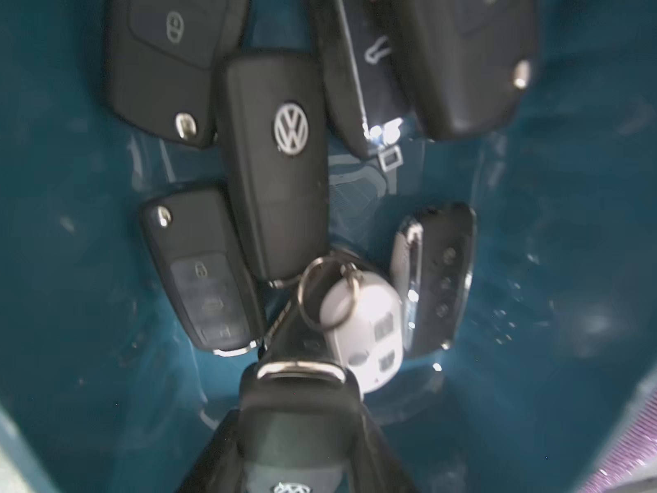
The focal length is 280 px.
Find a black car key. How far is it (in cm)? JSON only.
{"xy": [188, 228], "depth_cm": 9.3}
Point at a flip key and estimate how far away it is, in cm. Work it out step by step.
Position in the image: (368, 105)
Opposite edges: (324, 83), (391, 63)
Apparent size = √((391 - 324)² + (83 - 63)²) = 70 px
Physical size ≈ 1.8 cm
Distance = focal length × physical size / apparent size = 280 × 1.8 / 70 = 7.2 cm
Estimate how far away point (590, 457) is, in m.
0.088
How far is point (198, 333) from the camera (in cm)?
10.9
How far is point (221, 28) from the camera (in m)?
0.072
